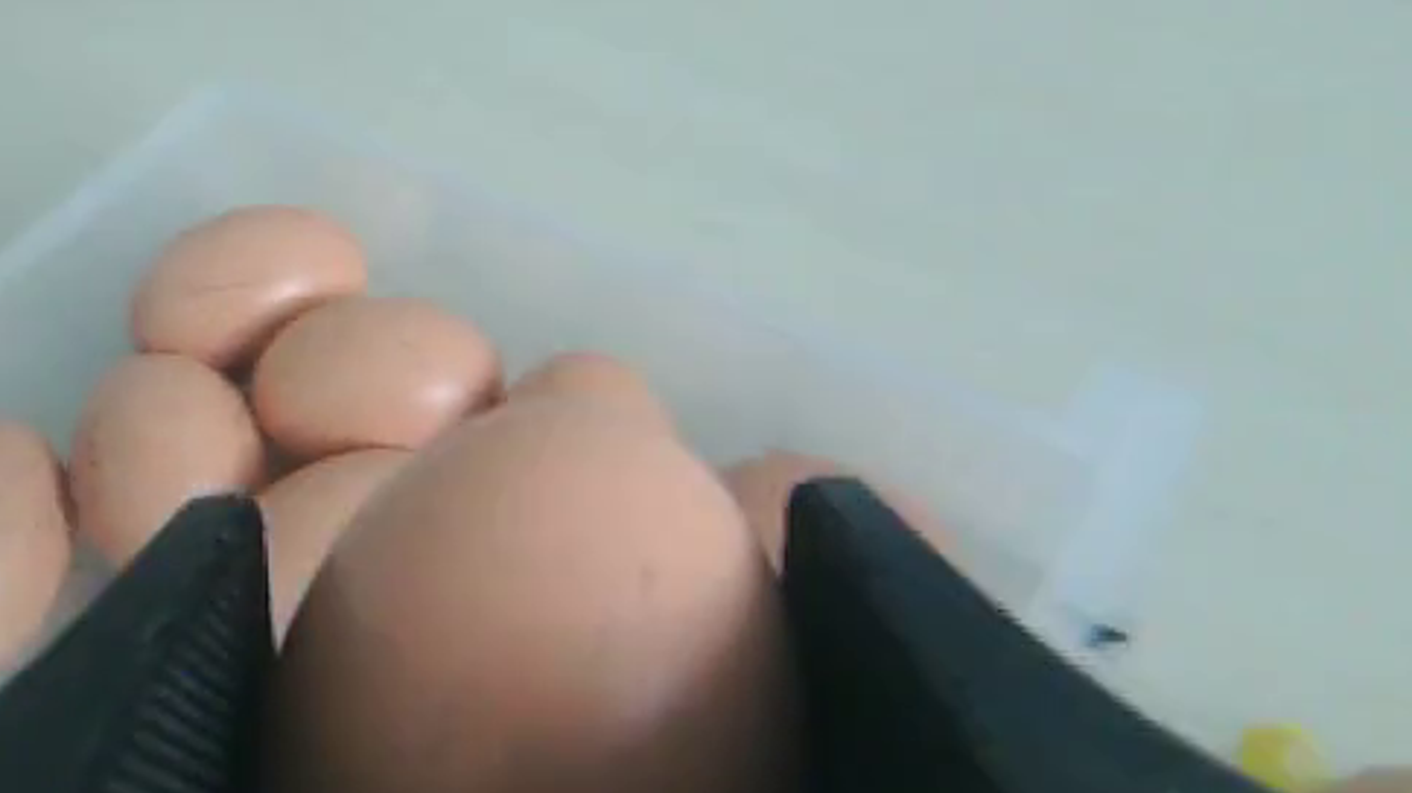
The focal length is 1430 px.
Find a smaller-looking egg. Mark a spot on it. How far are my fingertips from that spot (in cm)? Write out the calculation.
Where the fingertips would meet: at (522, 598), depth: about 12.0 cm
Smaller-looking egg: at (167, 438), depth: about 30.9 cm
Forward = object depth - fingertip depth = 30.9 - 12.0 = 18.9 cm
Right of the fingertips: about -7.4 cm
Down from the fingertips: about 1.9 cm
Distance = sqrt(forward^2 + right^2 + down^2) = sqrt(18.9^2 + (-7.4)^2 + 1.9^2) = 20.4 cm
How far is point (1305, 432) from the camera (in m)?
0.327
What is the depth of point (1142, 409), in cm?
33.6
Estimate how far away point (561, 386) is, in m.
0.301
